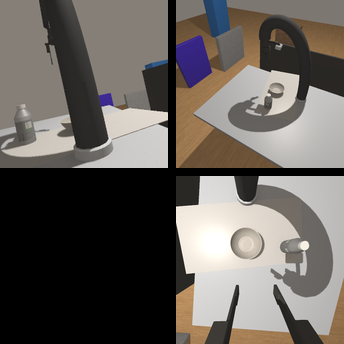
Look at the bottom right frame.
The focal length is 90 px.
Estimate depth: the bowl seen at (245, 243). In centimetres, please. Return JSON. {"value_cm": 39.0}
I'd like to know the distance between the bottle seen at (294, 246) and pixel (275, 268). In centimetres, please. Return JSON. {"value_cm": 15.6}
What is the distance between the bowl seen at (245, 243) and pixel (324, 218), measured point to point? In centimetres, please. Return JSON. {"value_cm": 38.9}
Taking depth into account, what's the distance between pixel (250, 213) and pixel (340, 194)? In centimetres, please. Return JSON. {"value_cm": 42.1}
checking depth order, pixel (250, 213) or the bottle seen at (294, 246) nearer the camera? Return JSON. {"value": "bottle seen at (294, 246)"}
